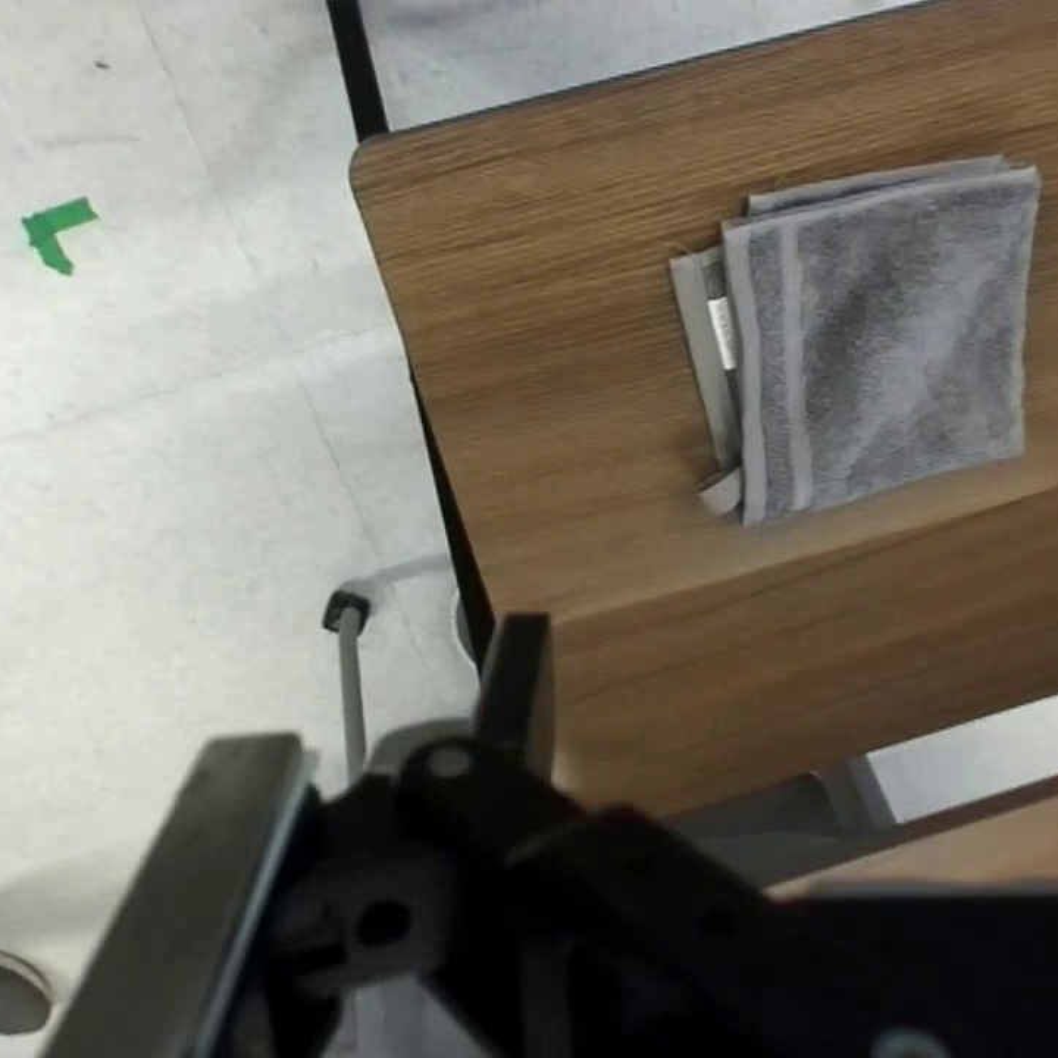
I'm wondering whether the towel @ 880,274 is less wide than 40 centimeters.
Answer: yes
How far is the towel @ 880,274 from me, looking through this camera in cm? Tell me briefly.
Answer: It's about 56.6 centimeters away.
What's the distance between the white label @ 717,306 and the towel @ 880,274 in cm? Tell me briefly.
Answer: About 8.7 centimeters.
